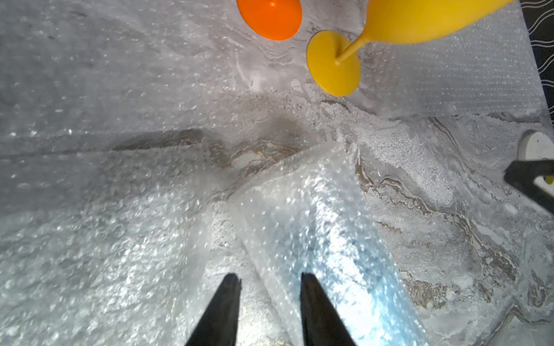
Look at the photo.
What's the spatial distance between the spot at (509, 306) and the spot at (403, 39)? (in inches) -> 15.4 in.
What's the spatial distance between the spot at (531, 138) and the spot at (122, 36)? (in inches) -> 23.7 in.
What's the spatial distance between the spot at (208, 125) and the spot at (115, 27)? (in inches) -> 4.0 in.
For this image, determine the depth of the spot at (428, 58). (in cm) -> 33.2 cm.
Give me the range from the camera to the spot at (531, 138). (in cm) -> 40.7 cm.
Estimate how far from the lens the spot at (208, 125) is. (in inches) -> 8.2 in.
